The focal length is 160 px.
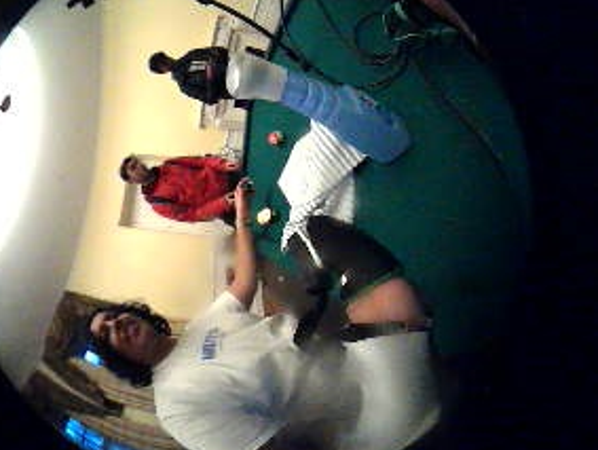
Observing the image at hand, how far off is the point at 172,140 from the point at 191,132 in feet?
1.423

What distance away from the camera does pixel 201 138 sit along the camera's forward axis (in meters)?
2.607

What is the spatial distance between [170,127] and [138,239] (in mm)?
2301

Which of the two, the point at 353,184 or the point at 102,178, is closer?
the point at 353,184

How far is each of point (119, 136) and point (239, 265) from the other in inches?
151.98

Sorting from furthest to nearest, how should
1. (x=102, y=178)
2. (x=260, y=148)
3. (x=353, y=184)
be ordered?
(x=102, y=178), (x=260, y=148), (x=353, y=184)

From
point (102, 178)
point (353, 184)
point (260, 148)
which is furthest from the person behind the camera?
point (102, 178)

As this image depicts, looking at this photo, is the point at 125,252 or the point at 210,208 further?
the point at 125,252

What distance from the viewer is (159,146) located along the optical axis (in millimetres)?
2176

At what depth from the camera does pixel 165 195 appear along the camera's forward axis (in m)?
0.888

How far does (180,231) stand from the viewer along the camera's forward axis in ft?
7.390

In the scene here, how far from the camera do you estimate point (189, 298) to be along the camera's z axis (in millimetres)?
2012

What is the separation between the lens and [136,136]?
1.833m

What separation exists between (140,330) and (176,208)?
912 millimetres

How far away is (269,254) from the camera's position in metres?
0.499

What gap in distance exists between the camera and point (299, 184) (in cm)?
35.9

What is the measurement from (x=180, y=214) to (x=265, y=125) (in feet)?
2.799

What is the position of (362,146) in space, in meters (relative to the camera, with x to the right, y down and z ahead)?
(0.077, -0.087, 0.177)

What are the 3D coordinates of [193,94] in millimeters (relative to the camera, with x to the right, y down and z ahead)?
(-890, -1215, 985)

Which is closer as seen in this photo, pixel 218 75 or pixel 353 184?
pixel 353 184

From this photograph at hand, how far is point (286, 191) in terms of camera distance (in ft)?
1.326

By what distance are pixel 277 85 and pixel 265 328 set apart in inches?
21.76

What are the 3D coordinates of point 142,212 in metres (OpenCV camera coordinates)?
(-2.668, -0.155, 1.986)
